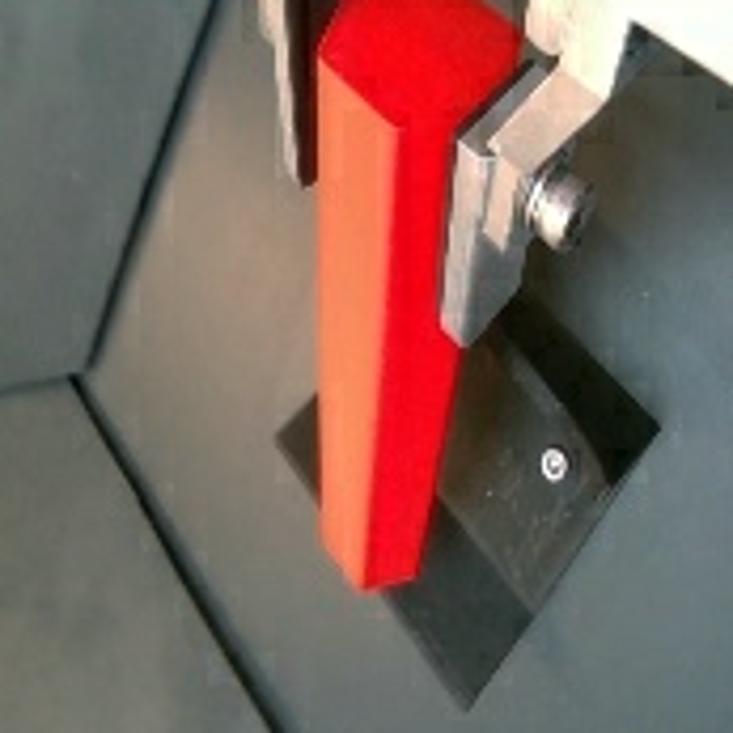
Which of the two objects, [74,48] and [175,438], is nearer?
[74,48]

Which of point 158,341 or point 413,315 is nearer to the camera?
point 413,315

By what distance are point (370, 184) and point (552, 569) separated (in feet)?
0.60

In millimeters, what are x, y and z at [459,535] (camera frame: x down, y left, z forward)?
(54, -40, 285)

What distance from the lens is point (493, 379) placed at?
273 mm

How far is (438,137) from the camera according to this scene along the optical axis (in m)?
0.12

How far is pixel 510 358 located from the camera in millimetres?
218

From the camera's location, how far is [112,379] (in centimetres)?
42.4

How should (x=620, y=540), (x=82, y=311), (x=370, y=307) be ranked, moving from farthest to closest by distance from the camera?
1. (x=82, y=311)
2. (x=620, y=540)
3. (x=370, y=307)

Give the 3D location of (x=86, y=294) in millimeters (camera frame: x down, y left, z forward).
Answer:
(-34, 174, 410)

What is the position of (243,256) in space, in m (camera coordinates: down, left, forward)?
(-0.044, 0.066, 0.354)

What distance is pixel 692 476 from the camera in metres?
0.24

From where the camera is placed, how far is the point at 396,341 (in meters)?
0.15

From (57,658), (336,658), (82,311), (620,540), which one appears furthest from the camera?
(82,311)

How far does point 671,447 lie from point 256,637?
233 mm

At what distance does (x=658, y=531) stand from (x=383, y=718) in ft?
0.50

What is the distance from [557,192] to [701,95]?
0.17m

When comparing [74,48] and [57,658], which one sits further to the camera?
[57,658]

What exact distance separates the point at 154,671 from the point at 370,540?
21.8 cm

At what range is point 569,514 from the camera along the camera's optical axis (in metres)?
0.26

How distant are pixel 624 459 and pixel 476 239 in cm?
11.3

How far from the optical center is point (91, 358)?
43.4 cm

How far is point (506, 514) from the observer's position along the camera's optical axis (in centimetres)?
27.6
